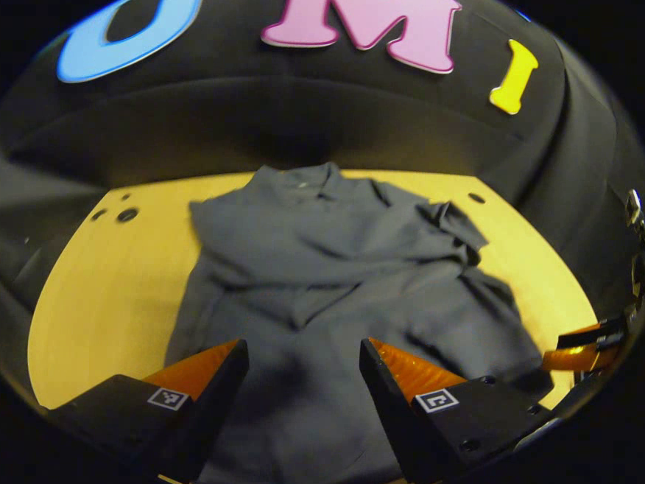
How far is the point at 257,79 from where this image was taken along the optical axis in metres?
0.294

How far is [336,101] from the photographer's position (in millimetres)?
366

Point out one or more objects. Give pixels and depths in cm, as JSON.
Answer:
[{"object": "dark grey collared cloth garment", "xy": [322, 278], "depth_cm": 24.9}]

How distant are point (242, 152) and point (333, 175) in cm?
20.4

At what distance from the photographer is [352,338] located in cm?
22.7

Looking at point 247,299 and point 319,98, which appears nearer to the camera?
point 247,299

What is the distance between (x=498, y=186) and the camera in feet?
2.081

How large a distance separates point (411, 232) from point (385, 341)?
18.8 centimetres

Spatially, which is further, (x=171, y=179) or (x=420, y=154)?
(x=420, y=154)

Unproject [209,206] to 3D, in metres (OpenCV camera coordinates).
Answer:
(-0.174, -0.062, 0.331)

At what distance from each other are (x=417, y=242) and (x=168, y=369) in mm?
302

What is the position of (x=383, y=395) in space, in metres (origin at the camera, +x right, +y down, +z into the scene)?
(0.030, 0.081, 0.086)

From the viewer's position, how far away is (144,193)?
43.7 centimetres

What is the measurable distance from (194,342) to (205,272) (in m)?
0.099

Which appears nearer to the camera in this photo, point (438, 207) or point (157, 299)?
point (157, 299)

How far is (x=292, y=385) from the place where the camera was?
0.596 feet

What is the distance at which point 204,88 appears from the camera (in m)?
0.281

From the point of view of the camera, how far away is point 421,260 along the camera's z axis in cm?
28.6
